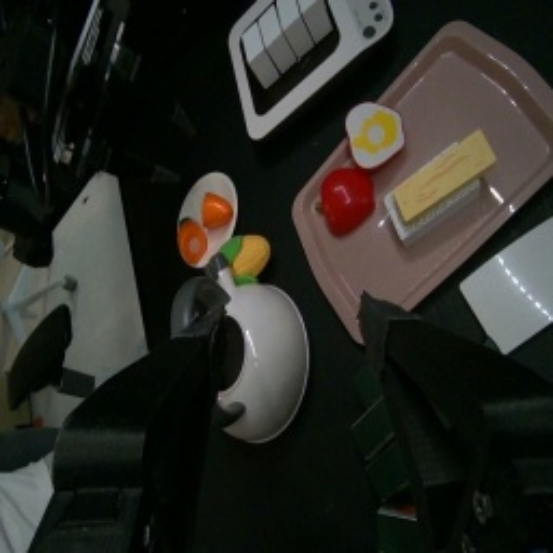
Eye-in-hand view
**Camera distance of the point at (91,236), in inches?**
Approximately 71.3 inches.

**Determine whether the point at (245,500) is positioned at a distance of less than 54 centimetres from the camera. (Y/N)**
Y.

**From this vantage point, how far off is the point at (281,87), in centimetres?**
Looks like 41.1 centimetres.

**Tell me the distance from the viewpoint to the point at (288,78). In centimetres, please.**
Estimated at 40.7 centimetres.

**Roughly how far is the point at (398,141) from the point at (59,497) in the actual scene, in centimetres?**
About 32.7 centimetres.

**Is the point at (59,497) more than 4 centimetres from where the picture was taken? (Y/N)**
Y.

